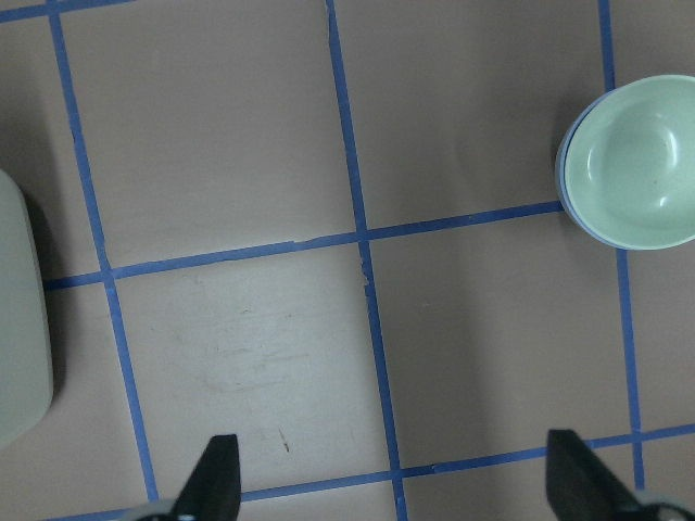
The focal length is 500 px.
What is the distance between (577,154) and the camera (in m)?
0.441

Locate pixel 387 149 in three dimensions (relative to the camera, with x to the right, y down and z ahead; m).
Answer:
(0.034, -0.104, 0.460)

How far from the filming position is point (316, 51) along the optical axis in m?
0.449

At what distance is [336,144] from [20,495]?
1.522ft

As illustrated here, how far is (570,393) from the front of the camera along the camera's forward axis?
0.491 meters

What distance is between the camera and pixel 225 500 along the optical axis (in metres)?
0.129

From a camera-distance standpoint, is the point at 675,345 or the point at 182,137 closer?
the point at 182,137

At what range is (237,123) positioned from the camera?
1.495 feet

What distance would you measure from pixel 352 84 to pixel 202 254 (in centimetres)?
20.8

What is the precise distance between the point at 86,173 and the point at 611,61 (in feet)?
1.600

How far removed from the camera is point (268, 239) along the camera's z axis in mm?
469

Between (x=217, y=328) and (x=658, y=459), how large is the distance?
17.88 inches

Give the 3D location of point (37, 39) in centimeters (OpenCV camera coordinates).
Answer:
(-27.8, -19.8, 44.4)

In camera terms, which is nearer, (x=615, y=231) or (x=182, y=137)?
(x=615, y=231)

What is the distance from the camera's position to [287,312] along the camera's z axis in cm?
47.8

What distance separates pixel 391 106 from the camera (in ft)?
1.495

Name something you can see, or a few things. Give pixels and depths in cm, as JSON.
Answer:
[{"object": "stacked bowls", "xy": [635, 163], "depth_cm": 44.7}]

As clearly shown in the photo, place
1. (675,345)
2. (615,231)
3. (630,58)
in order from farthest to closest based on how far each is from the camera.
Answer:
(675,345)
(630,58)
(615,231)
